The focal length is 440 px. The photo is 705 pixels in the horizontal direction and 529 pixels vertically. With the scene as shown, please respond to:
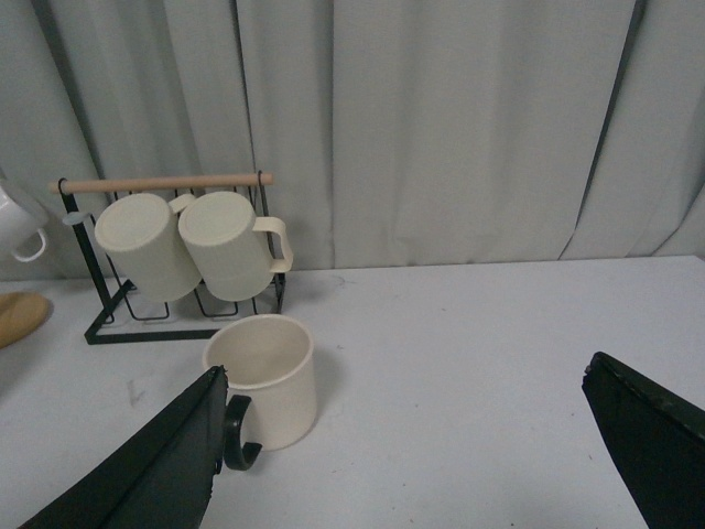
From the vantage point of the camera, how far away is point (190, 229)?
0.419 meters

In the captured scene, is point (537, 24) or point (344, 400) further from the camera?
point (537, 24)

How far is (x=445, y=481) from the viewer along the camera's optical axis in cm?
35.2

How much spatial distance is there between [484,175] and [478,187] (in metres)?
0.018

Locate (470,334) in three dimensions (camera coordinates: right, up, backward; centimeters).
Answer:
(13.8, -7.6, -51.2)

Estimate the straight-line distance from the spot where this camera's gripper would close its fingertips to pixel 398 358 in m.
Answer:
0.389

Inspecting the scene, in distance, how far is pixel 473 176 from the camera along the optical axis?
1.830ft

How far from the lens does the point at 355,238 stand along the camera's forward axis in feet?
1.997

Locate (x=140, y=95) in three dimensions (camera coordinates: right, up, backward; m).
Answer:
(-0.232, 0.190, -0.475)

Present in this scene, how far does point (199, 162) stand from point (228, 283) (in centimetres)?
17.2

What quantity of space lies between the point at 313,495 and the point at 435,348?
0.692ft

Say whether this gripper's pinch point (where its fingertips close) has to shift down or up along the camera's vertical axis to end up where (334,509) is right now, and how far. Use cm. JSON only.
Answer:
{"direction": "down", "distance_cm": 16.2}

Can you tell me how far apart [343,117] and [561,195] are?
30.5 cm

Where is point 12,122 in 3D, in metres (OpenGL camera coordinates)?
(-0.382, 0.165, -0.488)

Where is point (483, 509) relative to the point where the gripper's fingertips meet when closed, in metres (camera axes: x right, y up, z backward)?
(0.091, -0.160, -0.231)

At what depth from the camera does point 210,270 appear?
1.439 feet

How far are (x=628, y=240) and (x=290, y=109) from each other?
1.650ft

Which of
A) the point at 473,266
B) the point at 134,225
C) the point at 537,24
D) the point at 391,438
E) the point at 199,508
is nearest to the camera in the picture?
the point at 199,508

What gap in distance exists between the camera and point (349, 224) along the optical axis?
0.592m

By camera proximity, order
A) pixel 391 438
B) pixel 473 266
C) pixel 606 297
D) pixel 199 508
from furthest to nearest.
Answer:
pixel 473 266 → pixel 606 297 → pixel 391 438 → pixel 199 508

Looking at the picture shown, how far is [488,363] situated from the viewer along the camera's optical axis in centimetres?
46.9

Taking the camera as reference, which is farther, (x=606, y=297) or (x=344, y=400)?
(x=606, y=297)

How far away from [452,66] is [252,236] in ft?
0.938

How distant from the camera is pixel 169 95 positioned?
0.484 metres

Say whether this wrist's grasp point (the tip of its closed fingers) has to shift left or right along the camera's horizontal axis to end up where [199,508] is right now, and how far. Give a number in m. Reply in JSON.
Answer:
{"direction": "left", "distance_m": 0.038}

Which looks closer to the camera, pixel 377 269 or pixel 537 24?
pixel 537 24

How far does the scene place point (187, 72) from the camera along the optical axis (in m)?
0.461
